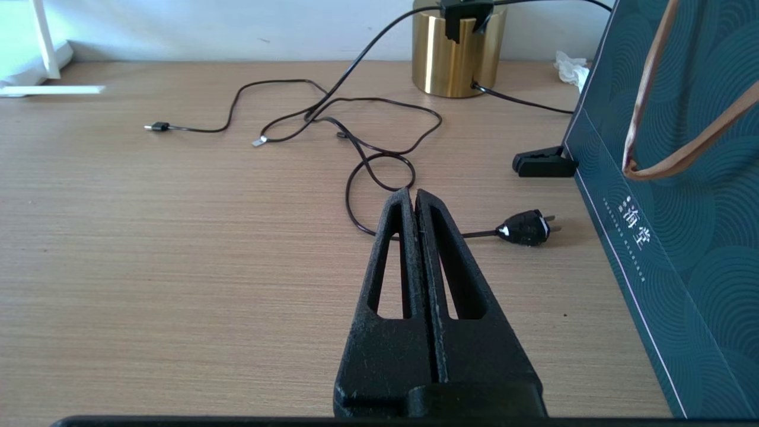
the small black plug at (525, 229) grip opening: 4.1 centimeters.
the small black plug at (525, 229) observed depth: 33.5 centimeters.
